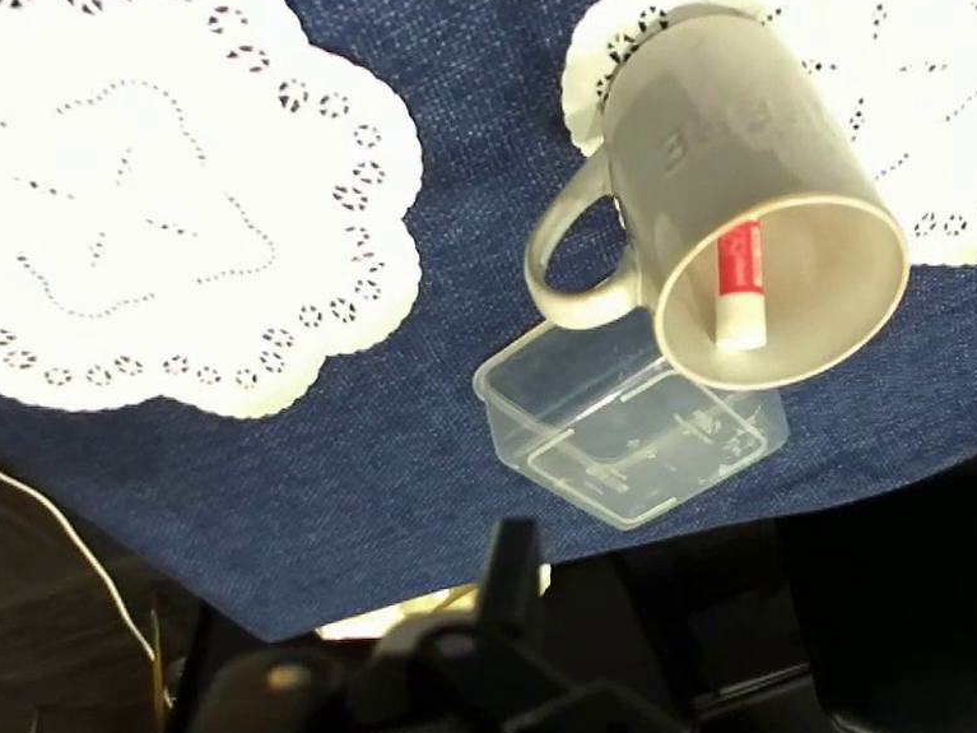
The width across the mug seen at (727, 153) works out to 12.4 cm.
